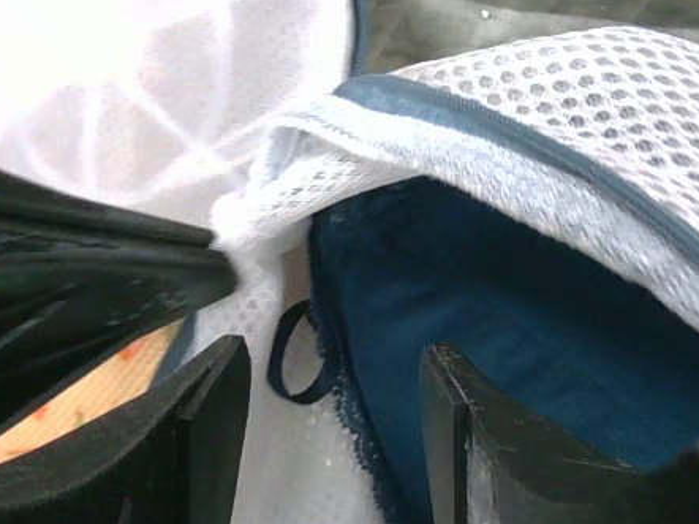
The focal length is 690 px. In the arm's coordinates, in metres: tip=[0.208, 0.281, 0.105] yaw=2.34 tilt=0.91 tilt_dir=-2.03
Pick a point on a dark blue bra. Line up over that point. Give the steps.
Dark blue bra: pixel (533, 307)
Spot straight below the gripper: (411, 333)
Gap right in the image: about 0.032 m
Gap up in the image: about 0.008 m
Image right, in the arm's axes = (cos(yaw), sin(yaw)) = (cos(2.34), sin(2.34)) = (-0.696, 0.718)
Image up, in the arm's axes = (-sin(yaw), cos(yaw)) = (-0.718, -0.696)
Move = gap right * image right + gap up * image up = 0.032 * (-0.696, 0.718) + 0.008 * (-0.718, -0.696) = (-0.028, 0.017) m
New position = tip + move = (0.208, 0.281) + (-0.028, 0.017) = (0.180, 0.298) m
Length of the move = sqrt((-0.028)^2 + 0.017^2) = 0.033 m
Lined up before moving (within 0.02 m)? 0.033 >= 0.02, so no
